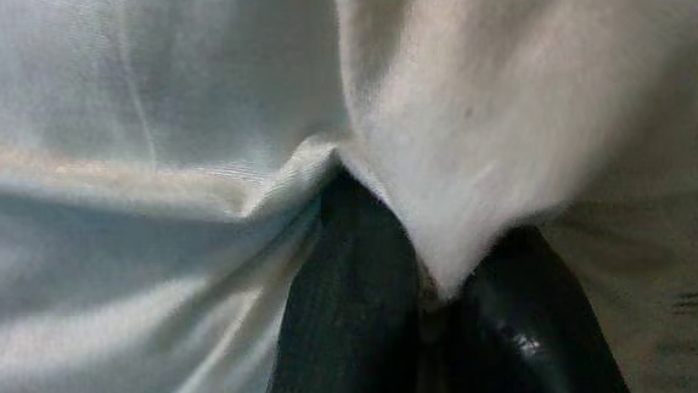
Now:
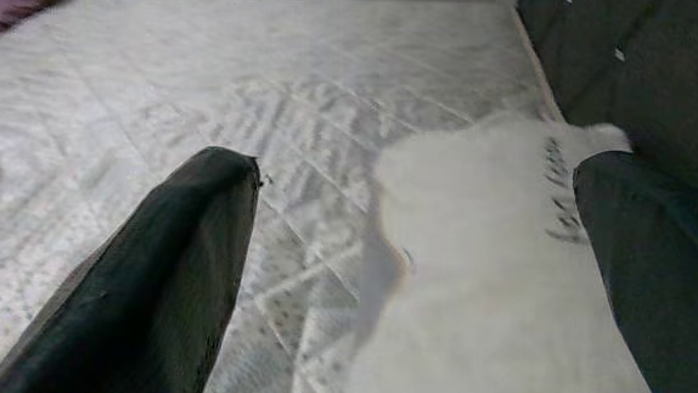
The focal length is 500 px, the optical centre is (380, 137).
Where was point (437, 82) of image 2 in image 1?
out of view
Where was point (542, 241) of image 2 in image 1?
out of view
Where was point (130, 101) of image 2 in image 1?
out of view
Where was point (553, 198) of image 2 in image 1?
out of view
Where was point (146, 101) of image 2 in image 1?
out of view
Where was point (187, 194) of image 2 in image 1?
on the gripper
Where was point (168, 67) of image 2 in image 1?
out of view
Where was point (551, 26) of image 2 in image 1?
out of view
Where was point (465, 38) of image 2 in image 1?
out of view
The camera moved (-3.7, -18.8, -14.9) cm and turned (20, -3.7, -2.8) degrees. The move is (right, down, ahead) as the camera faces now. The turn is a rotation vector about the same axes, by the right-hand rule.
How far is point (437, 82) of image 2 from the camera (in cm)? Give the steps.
Match in image 1: out of view, so can't triangulate
Depth by eye: about 93.4 cm
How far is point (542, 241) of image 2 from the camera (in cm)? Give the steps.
Match in image 1: out of view, so can't triangulate
Depth by eye: about 38.8 cm
